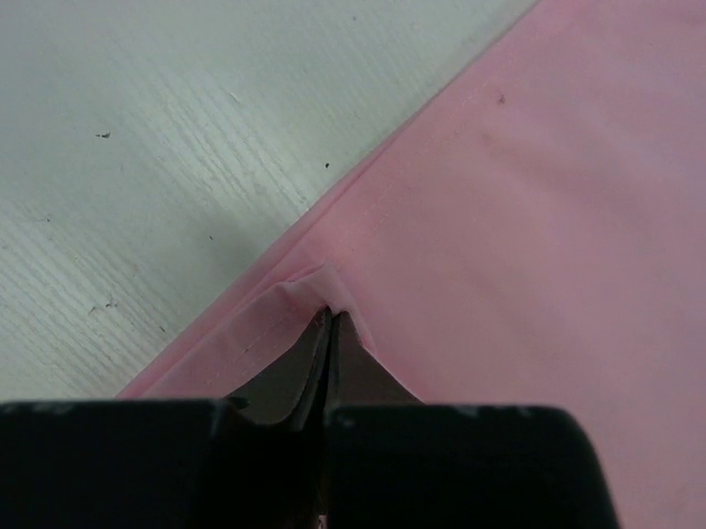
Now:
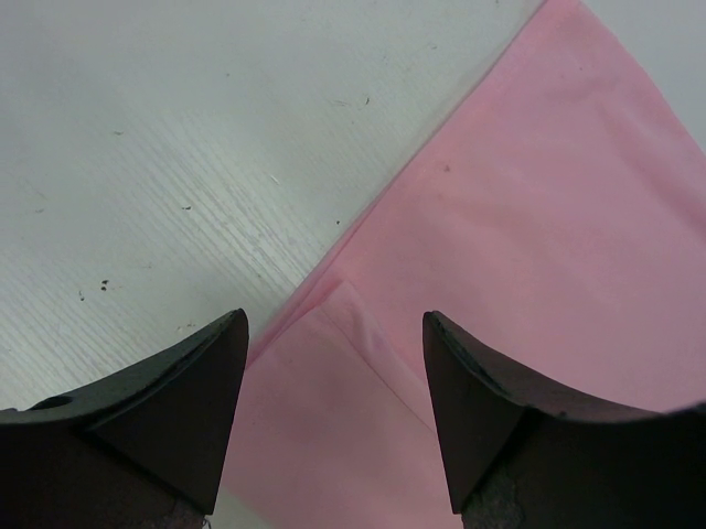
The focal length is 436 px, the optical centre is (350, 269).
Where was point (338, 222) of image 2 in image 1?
[327, 164]
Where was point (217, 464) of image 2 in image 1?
on the gripper
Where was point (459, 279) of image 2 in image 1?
[494, 252]
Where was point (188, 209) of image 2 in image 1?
[105, 138]
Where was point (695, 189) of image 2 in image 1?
out of view
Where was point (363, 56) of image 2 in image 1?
out of view
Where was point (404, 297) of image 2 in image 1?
[416, 274]
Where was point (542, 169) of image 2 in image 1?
[620, 103]
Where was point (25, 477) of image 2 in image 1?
on the gripper
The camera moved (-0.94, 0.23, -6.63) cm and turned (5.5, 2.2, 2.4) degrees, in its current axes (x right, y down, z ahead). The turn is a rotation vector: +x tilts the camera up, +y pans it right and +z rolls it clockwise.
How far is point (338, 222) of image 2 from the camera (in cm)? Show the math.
In image 1: (327, 164)
Lens distortion: small
Corrected for the turn = (327, 164) rotated by (-5.5, -2.2, -2.4) degrees = (307, 209)
Parallax in x = 307 - 338 = -31 px
Pixels from centre = 307 - 350 = -43 px
Depth = (focal length · move right - pixels from centre · move ahead) / parallax = (436 · (-0.94) - (-43) · (-6.63)) / (-31) = (-409.84 - 285.09) / (-31) = -694.93 / (-31) = 22.4 cm
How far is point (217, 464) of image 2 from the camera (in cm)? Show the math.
In image 1: it moves with the camera, so can't triangulate
Depth ≈ 11.8 cm
